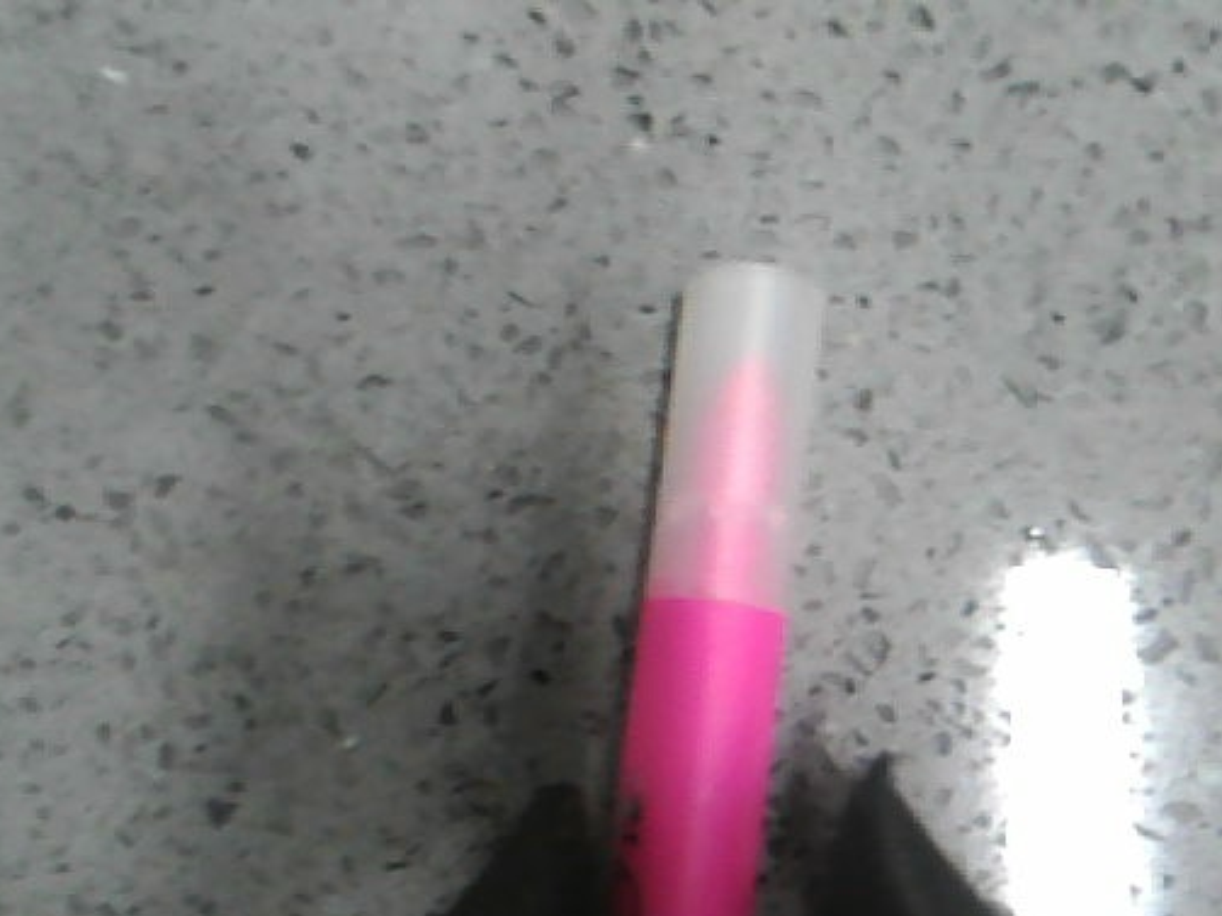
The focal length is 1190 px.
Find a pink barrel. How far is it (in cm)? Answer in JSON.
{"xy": [698, 902], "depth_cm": 10.9}
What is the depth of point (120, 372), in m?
0.13
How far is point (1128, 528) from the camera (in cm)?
12.7
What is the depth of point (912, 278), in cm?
13.1
